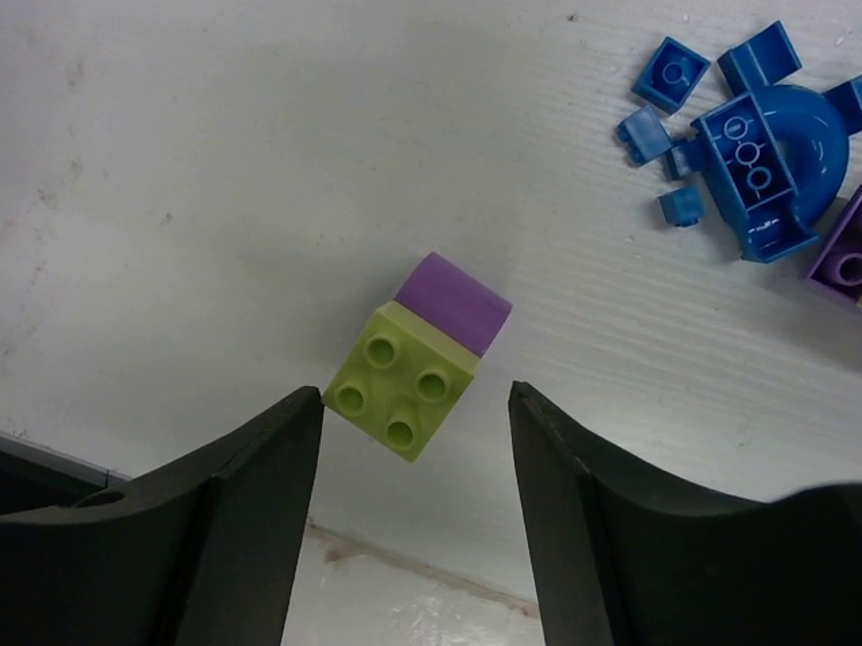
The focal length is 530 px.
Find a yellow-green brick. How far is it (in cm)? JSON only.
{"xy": [406, 373], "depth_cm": 14.1}
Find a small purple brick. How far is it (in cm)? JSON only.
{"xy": [438, 292], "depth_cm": 15.5}
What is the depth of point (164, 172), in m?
0.202
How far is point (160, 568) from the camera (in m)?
0.062
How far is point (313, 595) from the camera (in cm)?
22.2
